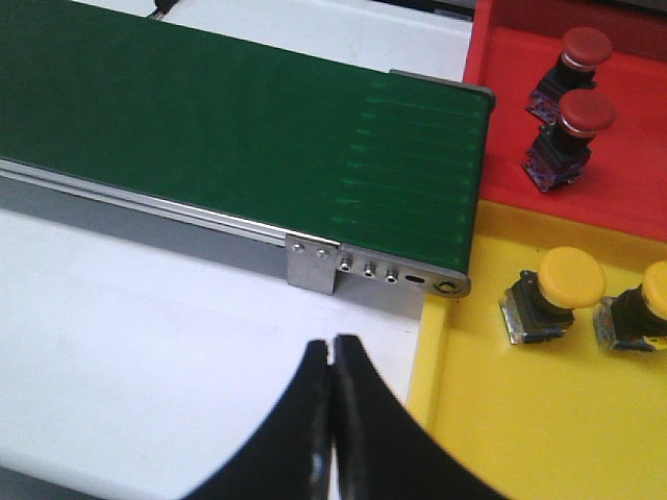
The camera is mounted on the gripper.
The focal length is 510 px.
For horizontal centring in the photo, must the yellow button near (x=570, y=276) travel left or right?

Left

I'm curious, is the yellow button near (x=570, y=276) wider than 2cm? Yes or no?

Yes

Image-space vertical direction needed to move the yellow button near (x=570, y=276) onto the yellow tray near (x=559, y=419): up or down?

Down

Is the width of the red button near (x=587, y=46) larger than 7cm? Yes or no?

No

